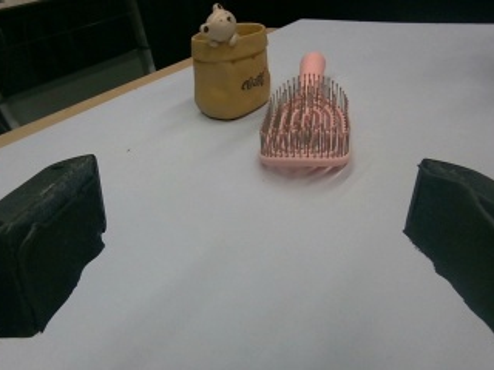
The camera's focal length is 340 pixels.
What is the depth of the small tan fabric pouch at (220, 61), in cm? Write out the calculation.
Real size ≈ 7.3 cm
Edge pixels: (194, 63), (266, 59)
Size in pixels = √((266 - 194)² + (63 - 59)²) = 72 px
Depth = focal length × real size / size in pixels = 340 × 7.3 / 72 = 34.5 cm
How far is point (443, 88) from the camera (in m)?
0.351
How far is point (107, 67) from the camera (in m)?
1.756
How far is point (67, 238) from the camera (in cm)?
7.8
